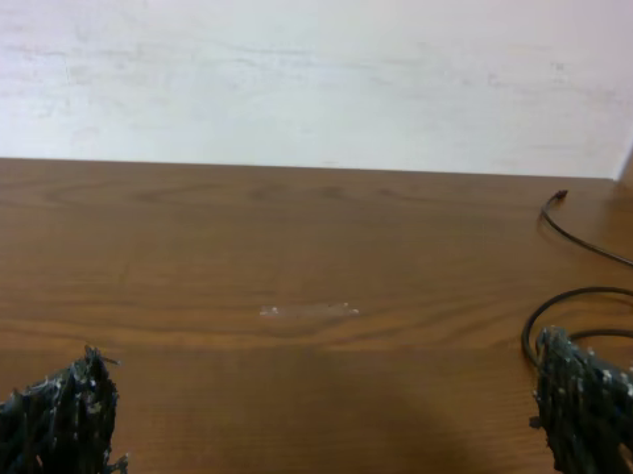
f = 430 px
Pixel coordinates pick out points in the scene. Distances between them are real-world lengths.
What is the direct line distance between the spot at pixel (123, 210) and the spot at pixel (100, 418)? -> 0.43 metres
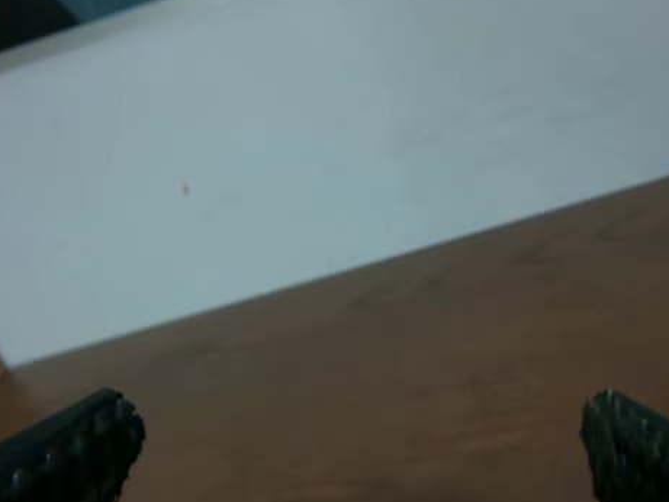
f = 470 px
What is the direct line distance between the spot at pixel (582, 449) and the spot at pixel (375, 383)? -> 0.17 metres
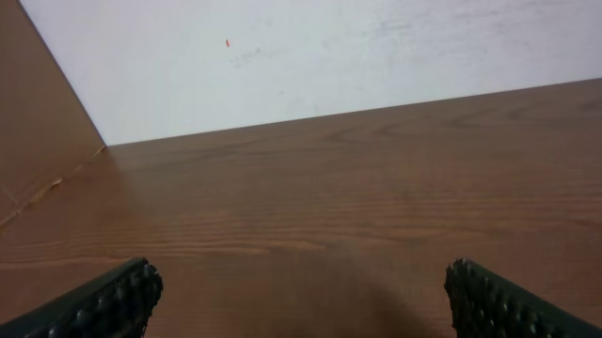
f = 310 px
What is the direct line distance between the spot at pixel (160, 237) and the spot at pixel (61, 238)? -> 0.16 metres
